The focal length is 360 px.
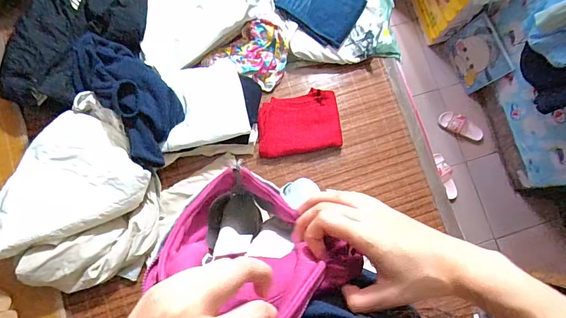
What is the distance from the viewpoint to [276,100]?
51.01 inches

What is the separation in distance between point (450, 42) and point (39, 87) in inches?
70.32

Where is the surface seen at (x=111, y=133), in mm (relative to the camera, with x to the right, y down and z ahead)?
(-565, -83, 1169)

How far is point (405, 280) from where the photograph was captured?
0.31 m

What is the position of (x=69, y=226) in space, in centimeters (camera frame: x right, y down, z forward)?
(-66.0, 20.8, 110.1)

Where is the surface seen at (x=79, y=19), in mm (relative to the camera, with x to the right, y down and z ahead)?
(-670, -459, 1172)

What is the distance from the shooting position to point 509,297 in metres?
0.29

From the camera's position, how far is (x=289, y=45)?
1294 mm

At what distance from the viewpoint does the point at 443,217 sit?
129.9 centimetres

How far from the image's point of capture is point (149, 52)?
1.20 metres

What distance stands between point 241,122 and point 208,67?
0.24 meters

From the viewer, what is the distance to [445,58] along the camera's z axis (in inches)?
72.64

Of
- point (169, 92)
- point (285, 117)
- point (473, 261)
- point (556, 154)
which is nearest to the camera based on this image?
point (473, 261)

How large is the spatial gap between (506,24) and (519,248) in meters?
1.02

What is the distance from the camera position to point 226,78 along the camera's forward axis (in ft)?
4.13

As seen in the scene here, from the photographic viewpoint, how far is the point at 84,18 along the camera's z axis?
1.18 metres

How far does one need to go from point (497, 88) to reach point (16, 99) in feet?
6.50

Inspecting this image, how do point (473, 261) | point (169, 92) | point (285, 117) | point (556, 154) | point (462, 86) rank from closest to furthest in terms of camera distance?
point (473, 261) < point (169, 92) < point (285, 117) < point (556, 154) < point (462, 86)

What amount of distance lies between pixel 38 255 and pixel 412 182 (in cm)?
128.2

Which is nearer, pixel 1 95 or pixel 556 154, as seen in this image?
pixel 1 95

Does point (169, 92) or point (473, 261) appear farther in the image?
point (169, 92)

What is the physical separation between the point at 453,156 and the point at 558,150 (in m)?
0.43

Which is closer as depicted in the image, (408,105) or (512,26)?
(408,105)
